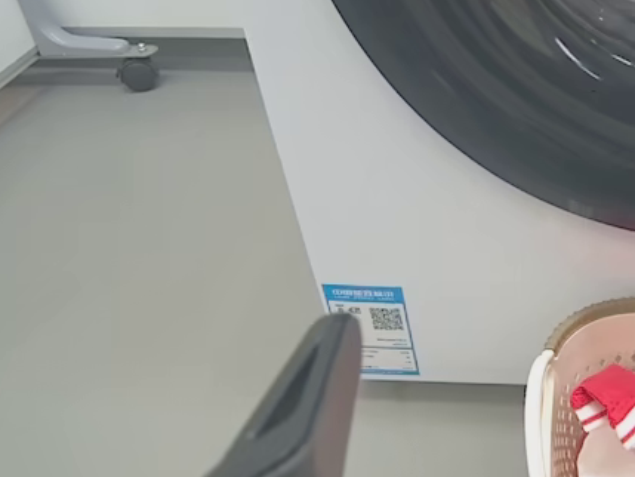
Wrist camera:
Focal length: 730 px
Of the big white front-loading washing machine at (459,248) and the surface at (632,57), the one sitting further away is the big white front-loading washing machine at (459,248).
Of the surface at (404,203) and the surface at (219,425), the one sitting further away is the surface at (219,425).
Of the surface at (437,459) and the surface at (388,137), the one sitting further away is the surface at (437,459).
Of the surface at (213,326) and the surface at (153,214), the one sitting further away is the surface at (153,214).
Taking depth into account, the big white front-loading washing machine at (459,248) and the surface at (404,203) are 1.8 inches apart.
